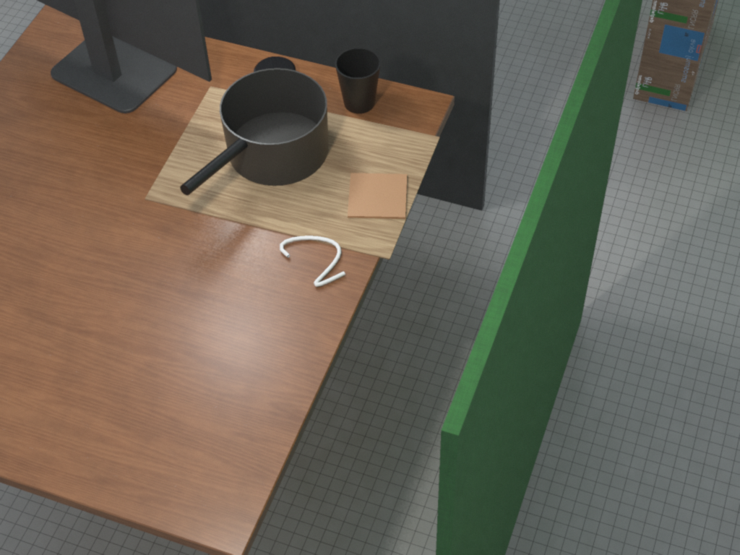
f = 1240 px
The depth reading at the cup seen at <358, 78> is 2.35 m.
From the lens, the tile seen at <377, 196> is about 2.30 m away.
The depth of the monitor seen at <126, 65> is 2.53 m.
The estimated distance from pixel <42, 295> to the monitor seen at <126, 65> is 0.58 m.
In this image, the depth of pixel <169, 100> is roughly 2.48 m.
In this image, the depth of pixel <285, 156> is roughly 2.27 m.
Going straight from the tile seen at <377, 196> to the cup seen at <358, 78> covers 0.24 m.
